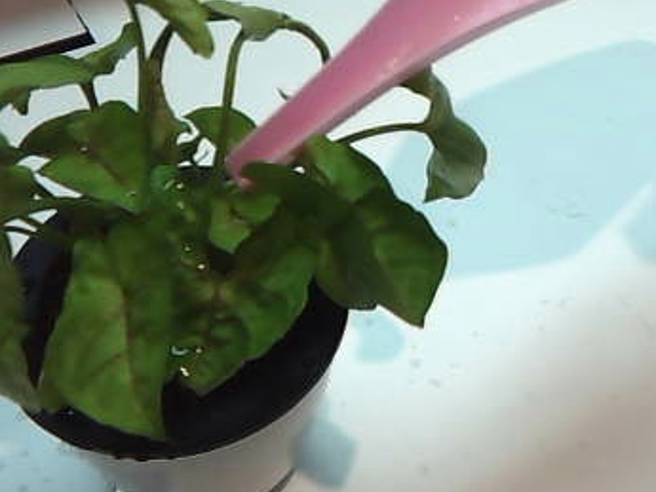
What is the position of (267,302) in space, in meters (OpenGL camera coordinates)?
(-0.018, -0.017, -0.266)

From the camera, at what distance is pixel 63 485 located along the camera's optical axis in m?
0.44

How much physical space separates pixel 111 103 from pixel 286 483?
22.7 cm

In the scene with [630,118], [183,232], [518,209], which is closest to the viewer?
[183,232]

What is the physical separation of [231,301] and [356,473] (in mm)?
204

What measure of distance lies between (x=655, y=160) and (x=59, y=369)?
17.70 inches

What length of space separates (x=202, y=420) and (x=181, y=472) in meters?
0.03

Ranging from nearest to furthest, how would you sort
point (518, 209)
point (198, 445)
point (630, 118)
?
point (198, 445) → point (518, 209) → point (630, 118)

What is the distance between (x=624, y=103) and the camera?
1.987ft

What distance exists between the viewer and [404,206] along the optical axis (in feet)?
0.91

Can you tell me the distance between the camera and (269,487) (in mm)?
421

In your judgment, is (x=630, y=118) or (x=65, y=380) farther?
(x=630, y=118)

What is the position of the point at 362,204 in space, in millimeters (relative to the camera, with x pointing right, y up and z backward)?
(11, 13, -276)

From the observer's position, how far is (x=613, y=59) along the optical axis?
0.64 m

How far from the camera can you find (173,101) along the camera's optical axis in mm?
602

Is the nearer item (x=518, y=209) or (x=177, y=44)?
(x=518, y=209)

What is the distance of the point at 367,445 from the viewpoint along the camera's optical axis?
1.478 feet

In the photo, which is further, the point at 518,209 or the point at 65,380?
the point at 518,209

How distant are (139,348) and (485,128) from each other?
1.305 feet

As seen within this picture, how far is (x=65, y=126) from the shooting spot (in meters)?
0.30

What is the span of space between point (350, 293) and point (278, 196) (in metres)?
0.04

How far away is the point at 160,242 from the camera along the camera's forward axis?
263mm

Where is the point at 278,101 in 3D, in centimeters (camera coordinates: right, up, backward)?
(-3.4, 10.0, -60.3)
